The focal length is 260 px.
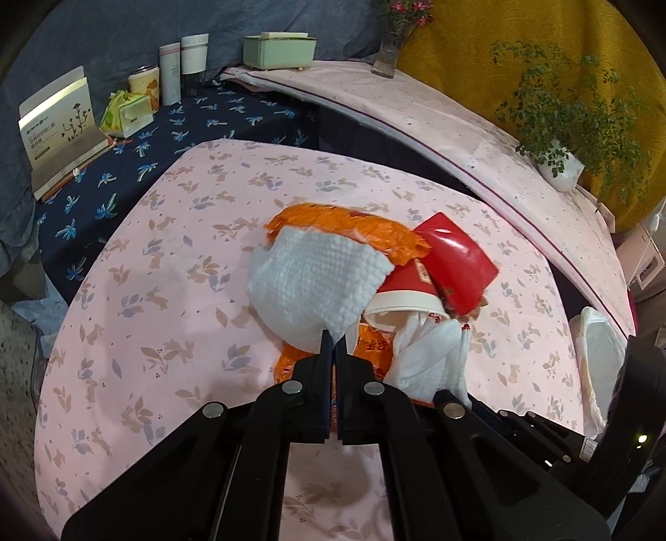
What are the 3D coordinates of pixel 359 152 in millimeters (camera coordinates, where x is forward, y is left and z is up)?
(635, -67, 317)

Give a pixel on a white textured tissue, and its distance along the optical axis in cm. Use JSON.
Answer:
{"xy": [311, 278], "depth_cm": 16.1}

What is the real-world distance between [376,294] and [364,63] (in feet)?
3.824

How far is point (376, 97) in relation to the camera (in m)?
0.545

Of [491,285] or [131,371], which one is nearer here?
[131,371]

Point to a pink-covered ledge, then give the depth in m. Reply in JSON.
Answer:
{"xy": [457, 125], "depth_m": 0.569}

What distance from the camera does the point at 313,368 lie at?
96mm

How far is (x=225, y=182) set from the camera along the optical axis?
31.0 centimetres

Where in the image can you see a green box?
(278, 49)

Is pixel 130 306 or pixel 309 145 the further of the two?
pixel 309 145

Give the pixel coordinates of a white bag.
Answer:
[599, 365]

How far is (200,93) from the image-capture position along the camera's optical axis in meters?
0.561

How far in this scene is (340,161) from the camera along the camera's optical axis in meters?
0.376

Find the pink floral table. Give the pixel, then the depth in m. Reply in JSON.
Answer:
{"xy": [158, 291], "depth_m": 0.205}

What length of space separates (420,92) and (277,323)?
960 millimetres

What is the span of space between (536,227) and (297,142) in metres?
0.602

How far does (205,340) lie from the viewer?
190mm

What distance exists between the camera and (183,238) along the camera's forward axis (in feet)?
0.809

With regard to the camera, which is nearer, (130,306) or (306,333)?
(306,333)

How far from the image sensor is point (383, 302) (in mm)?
199

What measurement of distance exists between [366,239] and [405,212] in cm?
17.2

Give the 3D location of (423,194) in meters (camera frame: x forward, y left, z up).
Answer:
(0.361, -0.136, 0.114)
